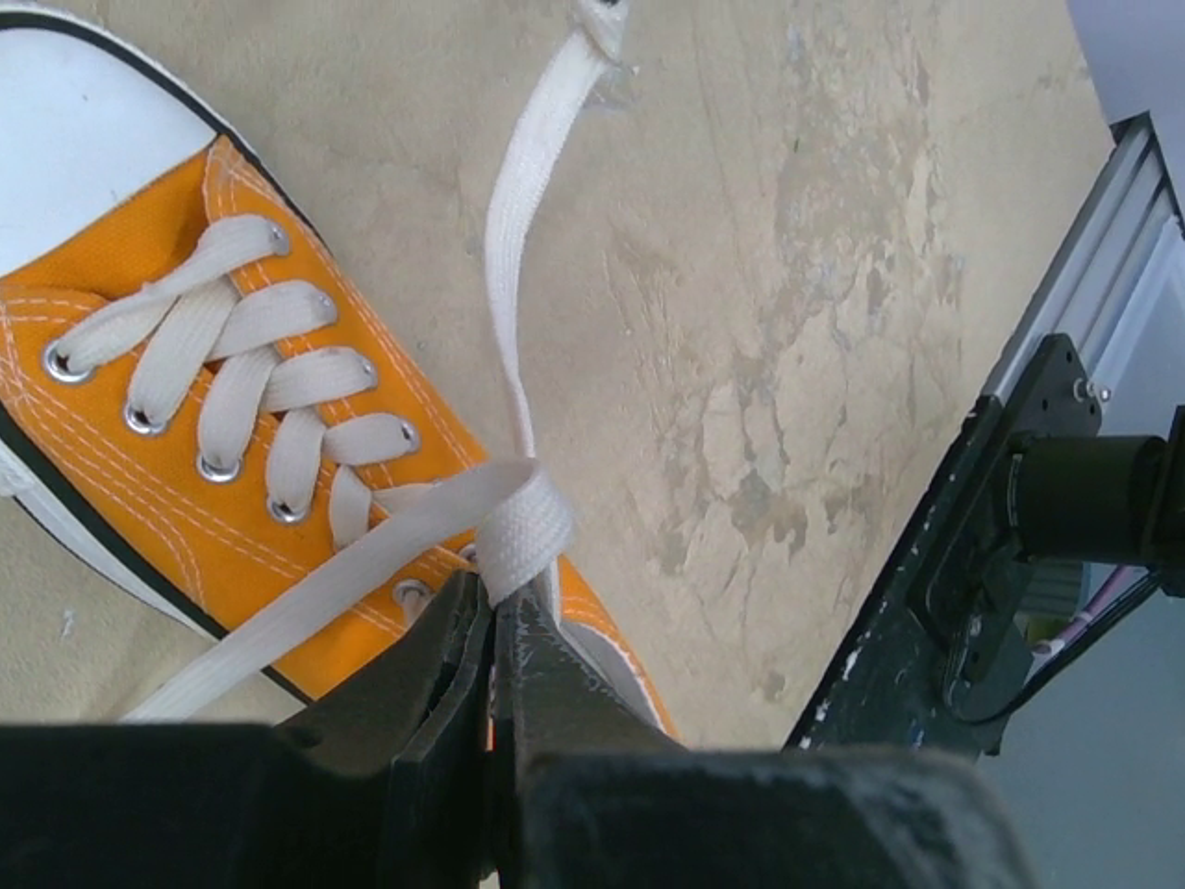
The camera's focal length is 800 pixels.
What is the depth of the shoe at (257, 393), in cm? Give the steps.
True size ~ 8.3 cm
Edge pixels: (50, 533), (375, 315)
Size in pixels = sqrt((375 - 50)**2 + (533 - 315)**2) = 391 px
Depth = focal length * true size / size in pixels = 800 * 8.3 / 391 = 17.0 cm
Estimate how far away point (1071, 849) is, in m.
0.451
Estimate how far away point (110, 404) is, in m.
0.157
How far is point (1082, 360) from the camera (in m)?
0.468
